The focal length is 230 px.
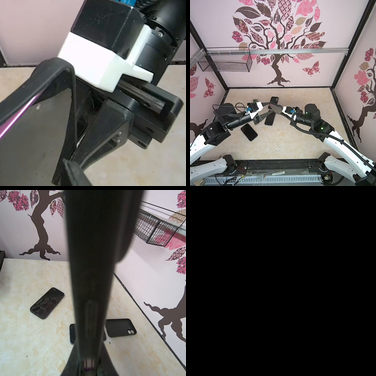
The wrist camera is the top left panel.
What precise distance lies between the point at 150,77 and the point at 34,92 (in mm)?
121

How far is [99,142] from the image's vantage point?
0.657 ft

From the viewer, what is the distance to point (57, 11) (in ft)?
2.507

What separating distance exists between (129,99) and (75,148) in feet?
0.181

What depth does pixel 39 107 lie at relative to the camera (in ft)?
0.364

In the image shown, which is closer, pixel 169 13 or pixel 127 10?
pixel 127 10

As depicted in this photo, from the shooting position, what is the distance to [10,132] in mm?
98

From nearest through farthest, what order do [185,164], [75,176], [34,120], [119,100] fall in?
[75,176] → [34,120] → [119,100] → [185,164]

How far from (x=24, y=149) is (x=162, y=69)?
0.518 feet

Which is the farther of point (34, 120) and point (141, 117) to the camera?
point (141, 117)

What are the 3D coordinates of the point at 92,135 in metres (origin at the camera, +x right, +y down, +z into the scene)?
(-0.002, 0.030, 0.201)

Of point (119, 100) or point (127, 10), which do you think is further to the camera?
point (119, 100)

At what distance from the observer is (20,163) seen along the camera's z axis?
121 mm

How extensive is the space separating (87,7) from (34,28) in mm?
743

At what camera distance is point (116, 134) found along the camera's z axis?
8.00 inches

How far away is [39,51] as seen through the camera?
0.904 metres

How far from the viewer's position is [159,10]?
0.772 feet

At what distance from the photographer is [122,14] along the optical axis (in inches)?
5.12

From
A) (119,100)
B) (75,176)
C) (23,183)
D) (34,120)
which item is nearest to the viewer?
(75,176)

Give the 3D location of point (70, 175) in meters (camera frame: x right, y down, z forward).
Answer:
(-0.009, 0.027, 0.092)

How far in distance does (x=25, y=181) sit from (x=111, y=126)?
8.2 centimetres

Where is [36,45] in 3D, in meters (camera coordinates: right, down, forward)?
(-0.211, -0.171, 0.883)

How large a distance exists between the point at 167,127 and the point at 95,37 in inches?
4.23
